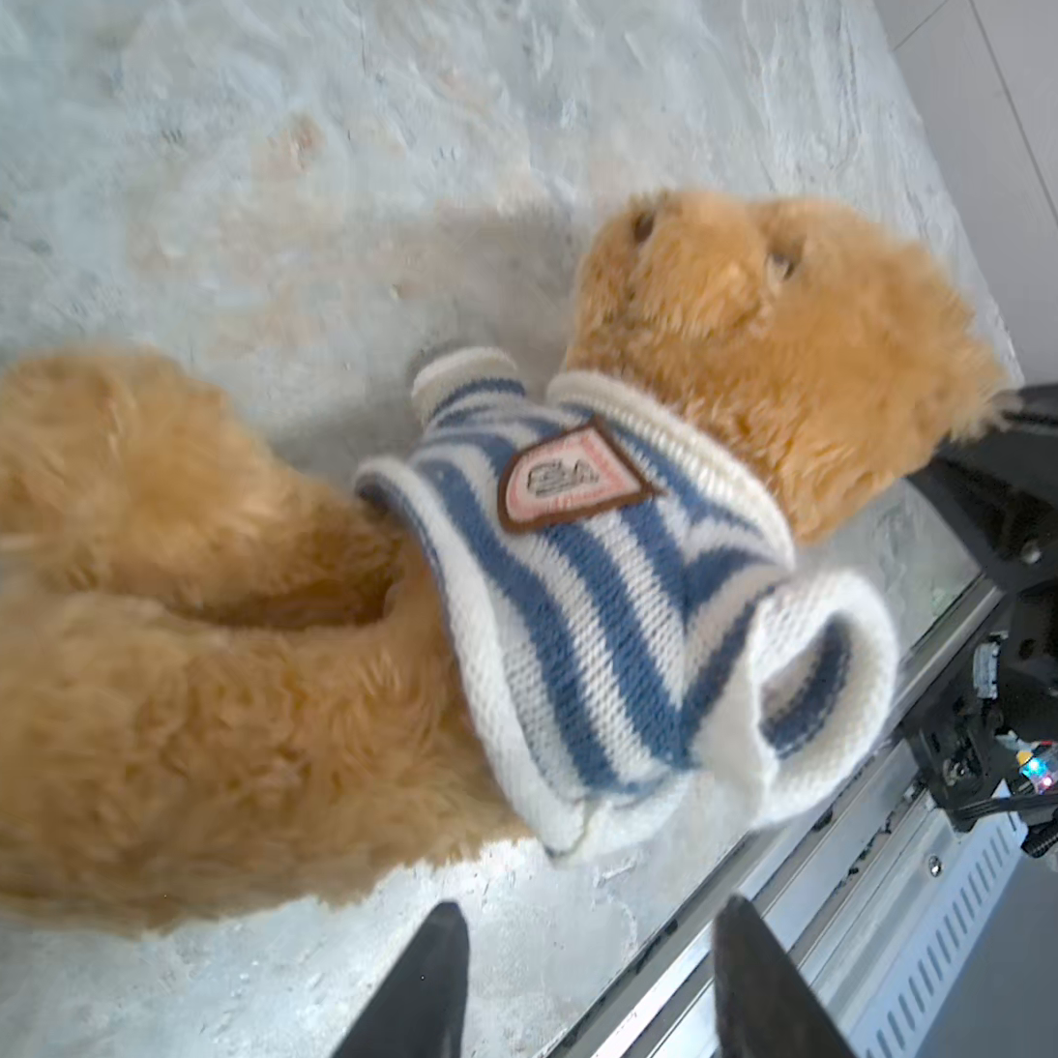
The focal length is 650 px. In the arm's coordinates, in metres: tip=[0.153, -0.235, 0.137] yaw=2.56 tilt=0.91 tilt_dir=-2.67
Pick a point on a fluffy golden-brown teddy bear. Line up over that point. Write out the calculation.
Fluffy golden-brown teddy bear: pixel (144, 710)
Where the gripper would land: (349, 846)
Error right in the image ~ -0.059 m
Error up in the image ~ 0.031 m
Image right, in the arm's axes = (cos(yaw), sin(yaw)) = (cos(2.56), sin(2.56)) = (-0.836, 0.549)
Image up, in the arm's axes = (-sin(yaw), cos(yaw)) = (-0.549, -0.836)
Move = error right * image right + error up * image up = -0.059 * (-0.836, 0.549) + 0.031 * (-0.549, -0.836) = (0.032, -0.058) m
New position = tip + move = (0.153, -0.235) + (0.032, -0.058) = (0.185, -0.293) m
Length of the move = sqrt(0.032**2 + (-0.058)**2) = 0.066 m
Lined up before moving (within 0.02 m)? 0.066 >= 0.02, so no
